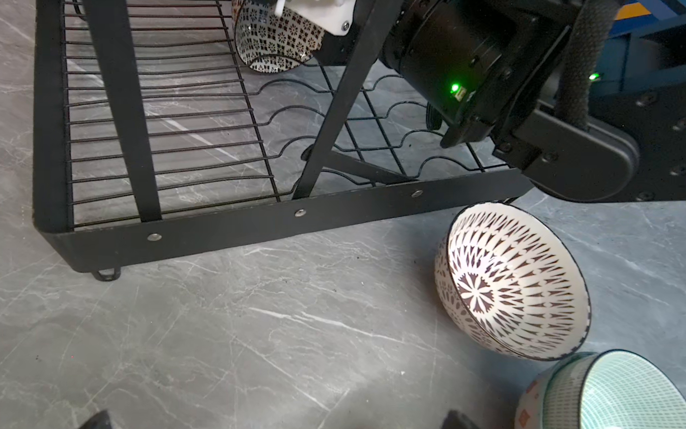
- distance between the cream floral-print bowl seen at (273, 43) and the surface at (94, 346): 28 cm
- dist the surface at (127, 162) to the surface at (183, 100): 20 cm
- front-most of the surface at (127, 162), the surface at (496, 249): The surface at (127, 162)
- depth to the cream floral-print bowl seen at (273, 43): 32 cm
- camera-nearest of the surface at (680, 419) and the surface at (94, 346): The surface at (94, 346)
